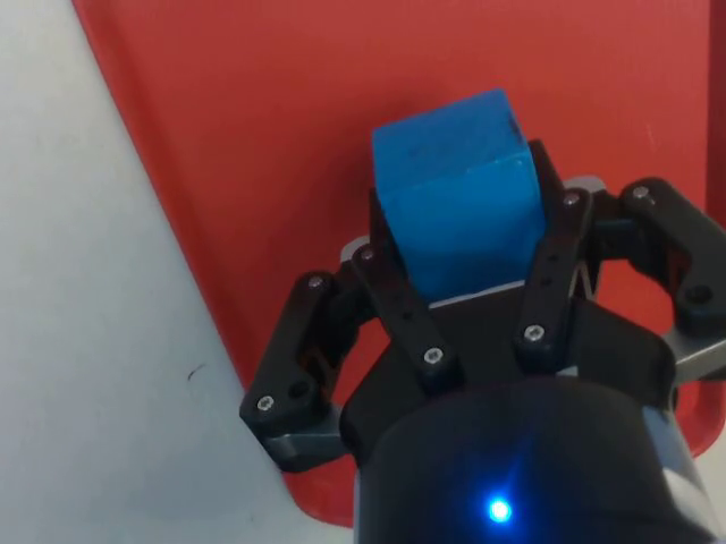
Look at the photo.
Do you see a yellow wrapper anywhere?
no

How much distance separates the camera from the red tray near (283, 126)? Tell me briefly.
Seen from the camera, the red tray near (283, 126) lies at a depth of 12.0 in.

